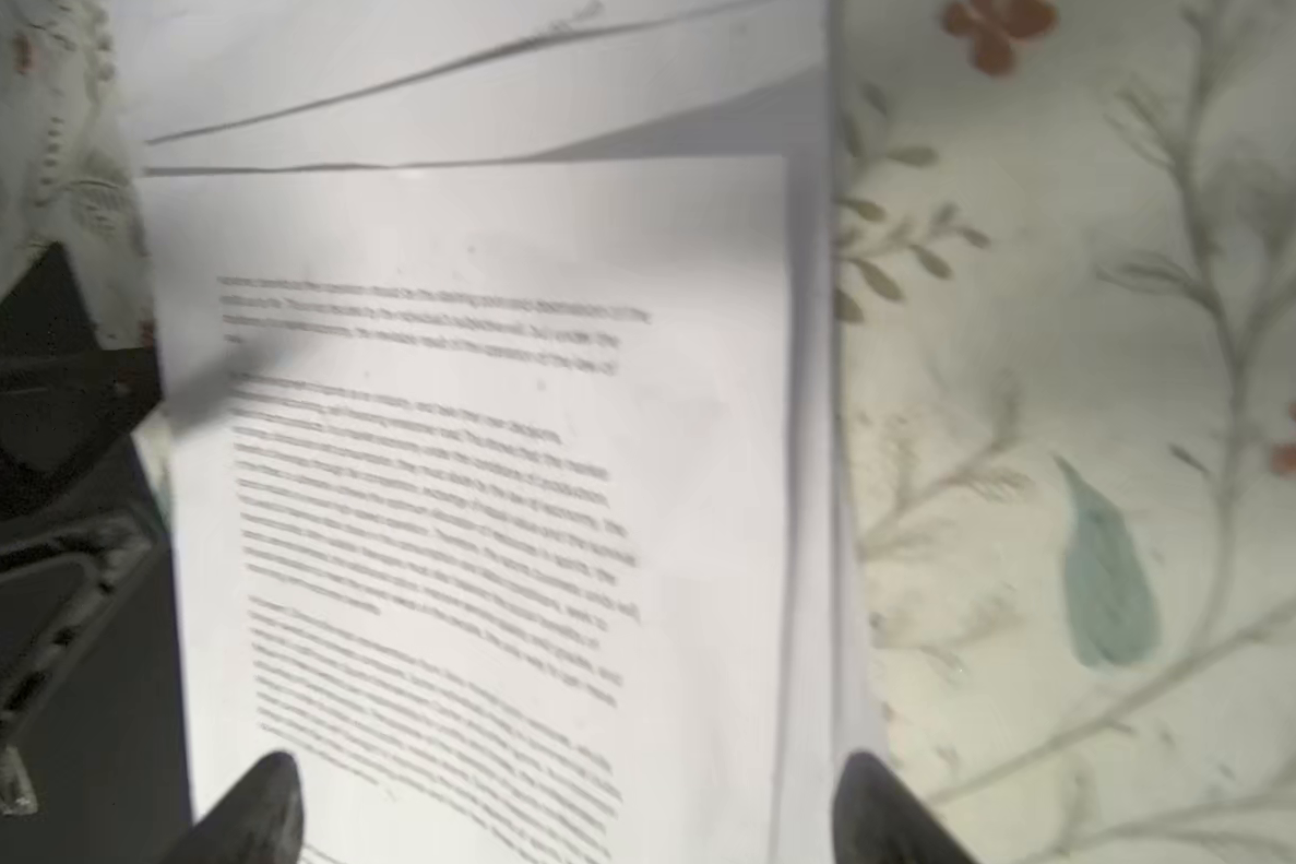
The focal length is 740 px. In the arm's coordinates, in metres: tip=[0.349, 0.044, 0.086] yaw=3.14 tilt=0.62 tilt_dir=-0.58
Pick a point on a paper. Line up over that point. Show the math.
Paper: pixel (479, 358)
Where the gripper would land: (743, 578)
Gap right in the picture ≈ -0.068 m
Gap up in the picture ≈ 0.041 m
Picture right, in the arm's axes = (cos(yaw), sin(yaw)) = (cos(3.14), sin(3.14)) = (-1.000, 0.002)
Picture up, in the arm's axes = (-sin(yaw), cos(yaw)) = (-0.002, -1.000)
Move = gap right * picture right + gap up * picture up = -0.068 * (-1.000, 0.002) + 0.041 * (-0.002, -1.000) = (0.068, -0.041) m
New position = tip + move = (0.349, 0.044) + (0.068, -0.041) = (0.417, 0.003) m
Length of the move = sqrt(0.068^2 + (-0.041)^2) = 0.079 m
Lined up before the move (within 0.02 m)? 0.079 >= 0.02, so no
